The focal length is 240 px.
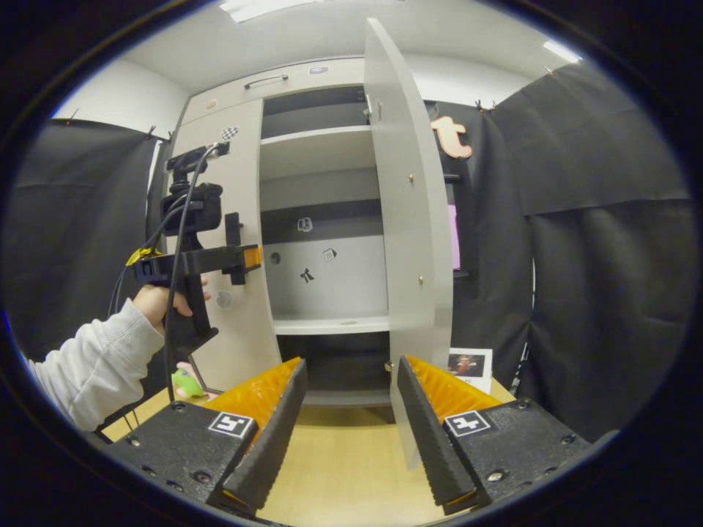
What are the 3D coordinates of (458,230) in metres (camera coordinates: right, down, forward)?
(0.472, -0.165, 0.957)

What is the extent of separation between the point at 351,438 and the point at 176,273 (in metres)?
0.58

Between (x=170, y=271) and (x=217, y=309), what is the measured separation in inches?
10.68

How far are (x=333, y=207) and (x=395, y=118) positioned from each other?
19.91 inches

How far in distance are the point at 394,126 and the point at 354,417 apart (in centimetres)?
73.3

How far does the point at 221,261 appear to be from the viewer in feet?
0.82

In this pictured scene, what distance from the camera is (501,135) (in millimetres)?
882

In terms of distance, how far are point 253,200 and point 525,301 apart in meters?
1.22

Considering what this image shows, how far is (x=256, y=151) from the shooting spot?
0.40 m

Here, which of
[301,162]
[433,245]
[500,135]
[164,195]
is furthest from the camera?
[500,135]

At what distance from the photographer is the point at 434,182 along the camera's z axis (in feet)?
0.47

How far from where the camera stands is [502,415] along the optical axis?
6.2cm

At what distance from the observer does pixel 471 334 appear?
3.239ft

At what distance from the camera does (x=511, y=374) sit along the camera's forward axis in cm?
98.6

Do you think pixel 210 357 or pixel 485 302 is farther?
pixel 485 302

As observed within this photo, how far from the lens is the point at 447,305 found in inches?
5.93

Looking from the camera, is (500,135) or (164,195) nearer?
(164,195)

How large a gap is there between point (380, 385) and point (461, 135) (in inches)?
49.38

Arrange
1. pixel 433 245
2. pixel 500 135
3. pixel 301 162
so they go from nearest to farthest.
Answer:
pixel 433 245
pixel 301 162
pixel 500 135

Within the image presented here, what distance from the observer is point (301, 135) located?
40.1cm

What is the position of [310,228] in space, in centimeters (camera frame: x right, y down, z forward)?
(-12.4, -12.4, 70.3)

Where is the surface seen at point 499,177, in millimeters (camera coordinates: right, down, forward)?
(719, -479, 909)

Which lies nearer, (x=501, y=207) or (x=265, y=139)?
(x=265, y=139)
